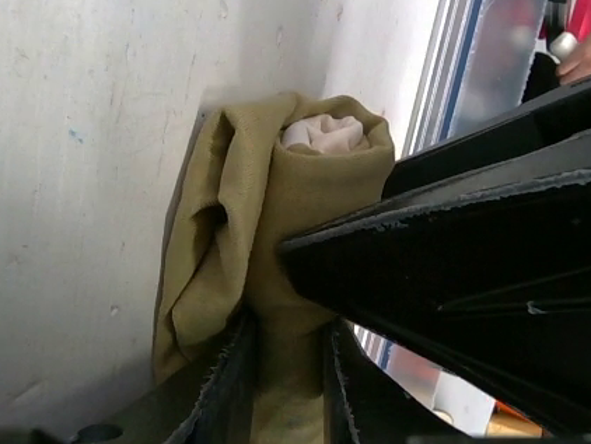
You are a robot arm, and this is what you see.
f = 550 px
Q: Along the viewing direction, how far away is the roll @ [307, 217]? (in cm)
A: 12 cm.
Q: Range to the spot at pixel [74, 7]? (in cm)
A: 8 cm.
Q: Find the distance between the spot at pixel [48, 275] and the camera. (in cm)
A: 9 cm.
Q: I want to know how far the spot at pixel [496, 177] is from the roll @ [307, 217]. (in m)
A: 0.04 m.
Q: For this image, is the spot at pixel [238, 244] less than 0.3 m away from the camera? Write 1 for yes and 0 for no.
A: 1
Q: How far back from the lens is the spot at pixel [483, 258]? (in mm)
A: 100 mm.
